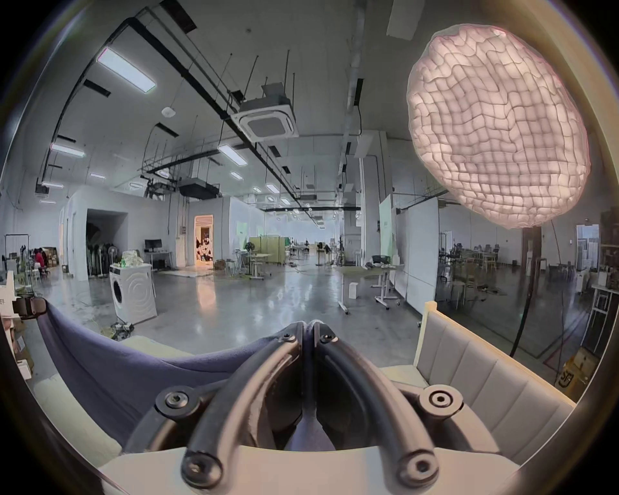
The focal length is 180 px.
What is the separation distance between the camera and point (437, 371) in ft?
1.878

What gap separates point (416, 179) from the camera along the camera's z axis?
705.3 cm

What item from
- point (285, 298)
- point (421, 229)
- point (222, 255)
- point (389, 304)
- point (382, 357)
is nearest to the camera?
point (382, 357)

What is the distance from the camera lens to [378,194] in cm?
572.8

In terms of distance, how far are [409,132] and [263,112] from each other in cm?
556.0

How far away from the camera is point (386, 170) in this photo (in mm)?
5661

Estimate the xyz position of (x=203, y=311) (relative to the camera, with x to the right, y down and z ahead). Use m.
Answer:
(-1.856, 1.121, 2.727)

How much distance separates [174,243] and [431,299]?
870.4cm

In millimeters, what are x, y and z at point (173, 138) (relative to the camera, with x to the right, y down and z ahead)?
(-5234, -4220, 4911)

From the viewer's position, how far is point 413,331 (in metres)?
2.027

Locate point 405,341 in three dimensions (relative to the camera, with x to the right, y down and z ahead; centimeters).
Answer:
(114.1, 112.4, 180.8)

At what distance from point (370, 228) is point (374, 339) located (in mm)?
4381

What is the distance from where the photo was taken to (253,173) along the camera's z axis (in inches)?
292.99

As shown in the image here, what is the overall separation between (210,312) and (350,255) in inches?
223.28

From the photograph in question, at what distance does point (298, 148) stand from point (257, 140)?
4.208m

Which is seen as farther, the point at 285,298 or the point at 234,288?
the point at 234,288

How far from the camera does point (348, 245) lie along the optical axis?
725.5 cm

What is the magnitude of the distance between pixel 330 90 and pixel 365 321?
17.993ft

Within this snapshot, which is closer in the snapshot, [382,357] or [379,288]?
[382,357]

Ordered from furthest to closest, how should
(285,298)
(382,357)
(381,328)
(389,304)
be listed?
(285,298) > (389,304) > (381,328) > (382,357)

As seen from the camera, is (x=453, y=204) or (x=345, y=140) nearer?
(x=345, y=140)

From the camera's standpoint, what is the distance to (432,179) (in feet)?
22.748

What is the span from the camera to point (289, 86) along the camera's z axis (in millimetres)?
3603
